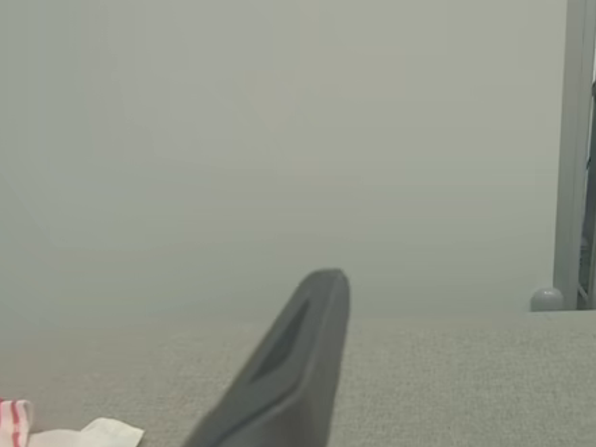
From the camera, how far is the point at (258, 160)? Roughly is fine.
75 centimeters
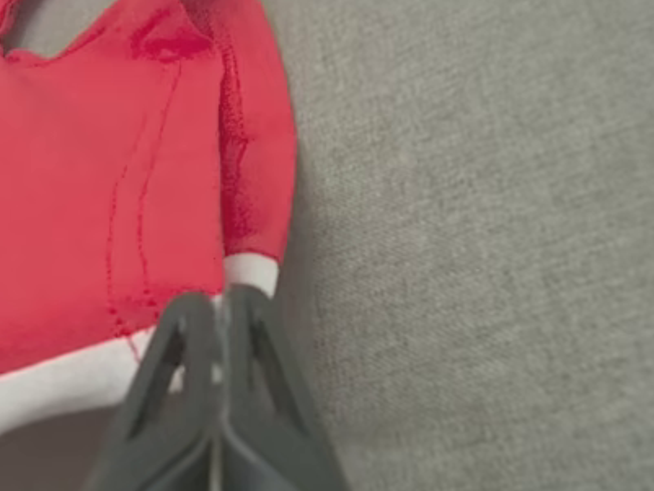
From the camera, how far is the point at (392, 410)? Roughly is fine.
14 centimeters
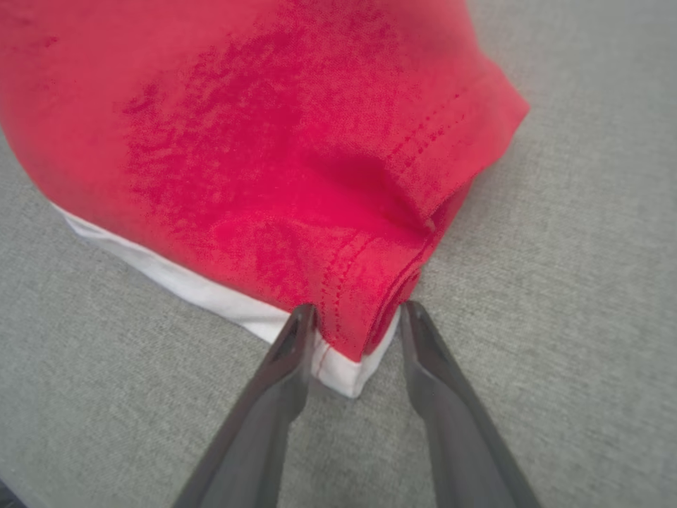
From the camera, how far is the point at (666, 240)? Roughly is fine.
10 centimeters
